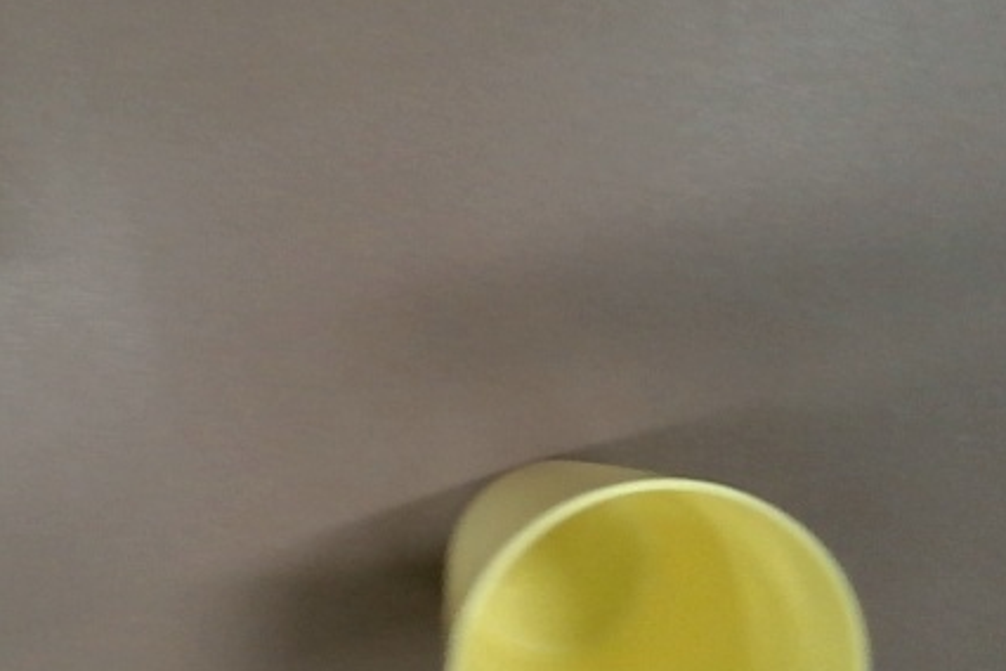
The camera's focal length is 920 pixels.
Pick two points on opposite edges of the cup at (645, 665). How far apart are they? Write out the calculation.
Real size ≈ 7.8 cm
Edges: (445, 665), (867, 665)
Apparent size = 867 − 445 = 422 px
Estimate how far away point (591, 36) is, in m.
0.226
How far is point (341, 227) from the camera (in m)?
0.230
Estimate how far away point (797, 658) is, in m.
0.180
